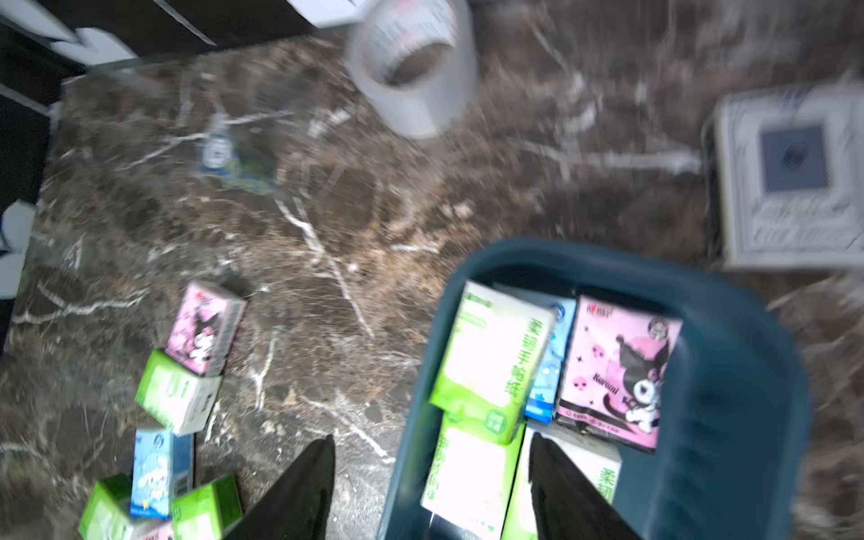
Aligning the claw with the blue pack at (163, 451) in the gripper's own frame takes 250 millimeters left and 175 millimeters down.
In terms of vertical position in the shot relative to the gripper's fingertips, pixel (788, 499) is further down.
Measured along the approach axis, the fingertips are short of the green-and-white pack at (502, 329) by 78 millimeters.
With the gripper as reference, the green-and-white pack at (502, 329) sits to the right.
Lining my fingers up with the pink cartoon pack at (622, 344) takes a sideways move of 112 millimeters right.
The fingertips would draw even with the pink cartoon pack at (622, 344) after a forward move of 80 millimeters.
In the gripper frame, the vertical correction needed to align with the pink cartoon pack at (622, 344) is 23 millimeters down.
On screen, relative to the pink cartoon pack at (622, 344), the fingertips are lower.
